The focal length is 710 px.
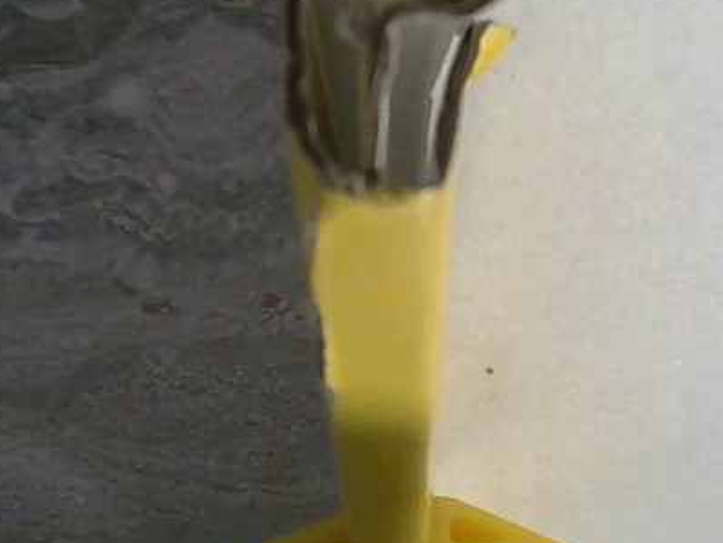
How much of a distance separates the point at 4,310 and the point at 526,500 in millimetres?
173

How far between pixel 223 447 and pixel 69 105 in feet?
0.484

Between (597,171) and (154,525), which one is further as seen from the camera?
(154,525)

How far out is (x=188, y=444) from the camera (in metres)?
0.183

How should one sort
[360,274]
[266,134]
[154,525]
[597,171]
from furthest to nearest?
1. [266,134]
2. [154,525]
3. [597,171]
4. [360,274]

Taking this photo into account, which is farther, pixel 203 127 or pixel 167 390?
pixel 203 127

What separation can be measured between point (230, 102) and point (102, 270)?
0.072 metres

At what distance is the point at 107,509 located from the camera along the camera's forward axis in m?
0.178

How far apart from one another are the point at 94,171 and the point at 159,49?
0.057 m

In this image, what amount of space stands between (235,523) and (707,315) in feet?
0.395

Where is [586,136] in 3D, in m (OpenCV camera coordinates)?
(0.027, -0.016, 0.085)

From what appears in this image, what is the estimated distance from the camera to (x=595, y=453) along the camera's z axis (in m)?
0.106

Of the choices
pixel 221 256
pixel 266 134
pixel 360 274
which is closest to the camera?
pixel 360 274

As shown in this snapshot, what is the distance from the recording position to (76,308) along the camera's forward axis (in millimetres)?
212

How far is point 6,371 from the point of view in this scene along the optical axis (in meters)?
0.205

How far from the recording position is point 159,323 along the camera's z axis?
20.4cm

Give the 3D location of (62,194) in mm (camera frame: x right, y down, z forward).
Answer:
(-98, -25, 237)

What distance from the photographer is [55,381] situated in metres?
0.201

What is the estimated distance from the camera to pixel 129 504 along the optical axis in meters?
0.178

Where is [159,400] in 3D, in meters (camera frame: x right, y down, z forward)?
(-0.054, 0.035, 0.191)

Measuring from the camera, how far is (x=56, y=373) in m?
0.201

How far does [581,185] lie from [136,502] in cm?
14.1

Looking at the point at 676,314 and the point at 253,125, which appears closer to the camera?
the point at 676,314
